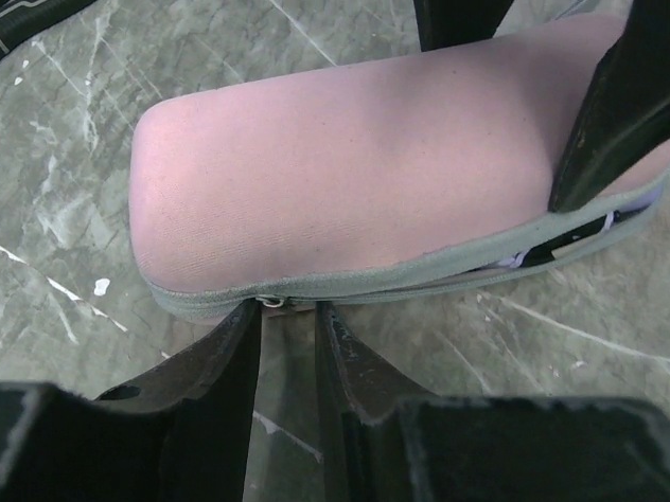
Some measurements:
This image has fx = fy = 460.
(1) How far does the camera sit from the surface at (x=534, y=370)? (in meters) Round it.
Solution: 0.16 meters
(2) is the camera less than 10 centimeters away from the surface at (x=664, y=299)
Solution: no
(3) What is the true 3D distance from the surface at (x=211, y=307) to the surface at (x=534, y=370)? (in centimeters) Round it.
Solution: 11 centimeters
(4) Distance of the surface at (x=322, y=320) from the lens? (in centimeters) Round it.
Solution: 12 centimeters
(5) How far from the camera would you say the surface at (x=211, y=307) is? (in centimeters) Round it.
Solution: 14 centimeters
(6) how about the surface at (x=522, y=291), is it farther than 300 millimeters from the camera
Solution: no
